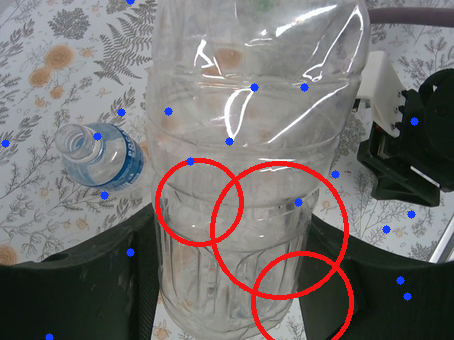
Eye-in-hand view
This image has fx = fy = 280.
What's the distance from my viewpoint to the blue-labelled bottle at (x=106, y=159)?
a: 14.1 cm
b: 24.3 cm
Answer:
b
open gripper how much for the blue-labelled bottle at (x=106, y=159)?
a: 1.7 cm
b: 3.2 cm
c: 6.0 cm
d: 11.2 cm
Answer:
c
